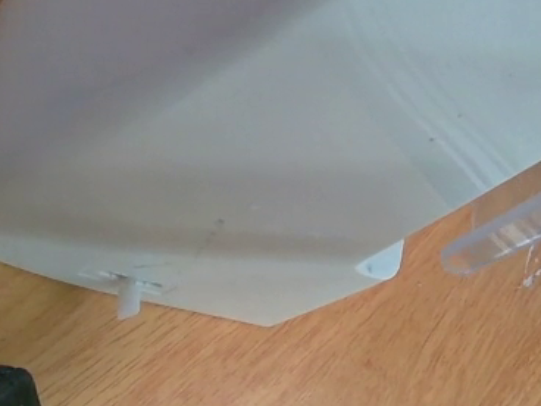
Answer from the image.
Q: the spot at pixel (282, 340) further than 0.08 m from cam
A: yep
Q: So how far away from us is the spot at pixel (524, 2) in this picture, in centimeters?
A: about 6.3 cm
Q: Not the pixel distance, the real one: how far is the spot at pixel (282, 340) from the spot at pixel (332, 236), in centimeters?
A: about 8.8 cm
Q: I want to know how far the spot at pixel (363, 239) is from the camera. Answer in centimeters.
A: about 12.0 cm
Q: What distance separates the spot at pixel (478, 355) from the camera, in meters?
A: about 0.249 m
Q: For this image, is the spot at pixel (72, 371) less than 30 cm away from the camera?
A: yep
